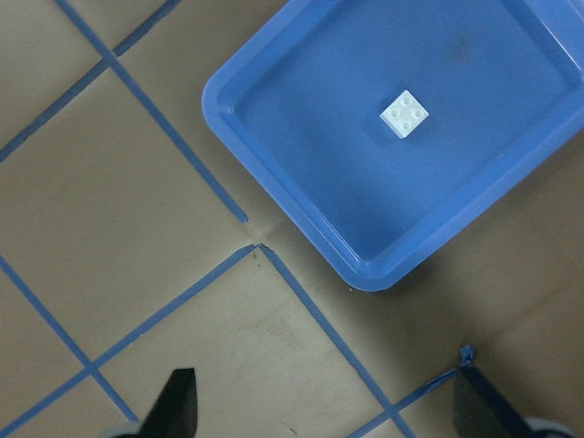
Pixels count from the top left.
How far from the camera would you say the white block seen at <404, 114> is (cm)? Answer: 40.6 centimetres.
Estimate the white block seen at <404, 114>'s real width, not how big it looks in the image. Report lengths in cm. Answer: 3.5 centimetres.
